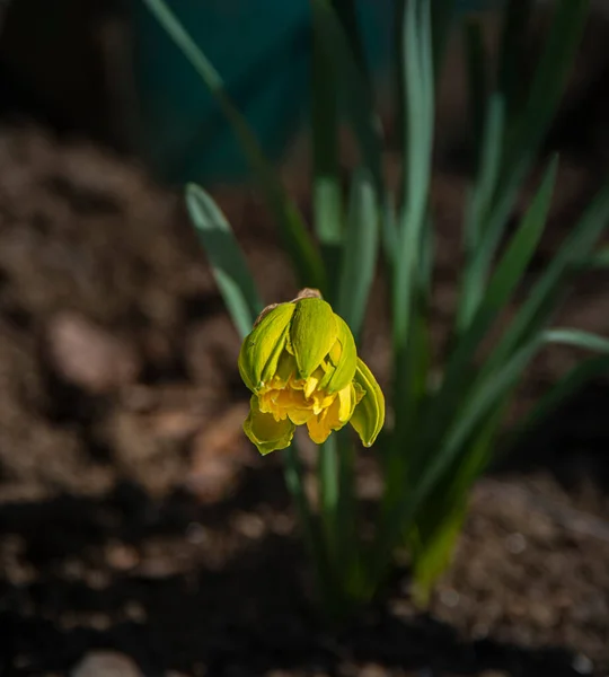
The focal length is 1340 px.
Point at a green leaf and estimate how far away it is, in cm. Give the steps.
Location: (488, 311)
Endpoints: (421, 451), (554, 160)
Size in pixels = √((554 − 421)² + (451 − 160)²) = 320 px
Real size ≈ 11.6 cm
Depth = focal length × real size ÷ size in pixels = 1340 × 11.6 ÷ 320 = 48.6 cm
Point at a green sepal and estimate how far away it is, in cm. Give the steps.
Location: (368, 406)
Endpoints: (359, 358), (370, 446)
Size in pixels = √((370 − 359)² + (446 − 358)²) = 89 px
Real size ≈ 2.5 cm
Depth = focal length × real size ÷ size in pixels = 1340 × 2.5 ÷ 89 = 37.6 cm
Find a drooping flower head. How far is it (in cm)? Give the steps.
Location: (307, 376)
Endpoints: (270, 306), (367, 446)
Size in pixels = √((367 − 270)² + (446 − 306)²) = 170 px
Real size ≈ 4.7 cm
Depth = focal length × real size ÷ size in pixels = 1340 × 4.7 ÷ 170 = 37.0 cm
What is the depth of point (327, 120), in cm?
48.9
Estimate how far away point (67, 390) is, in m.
0.72
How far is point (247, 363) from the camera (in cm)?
36.7
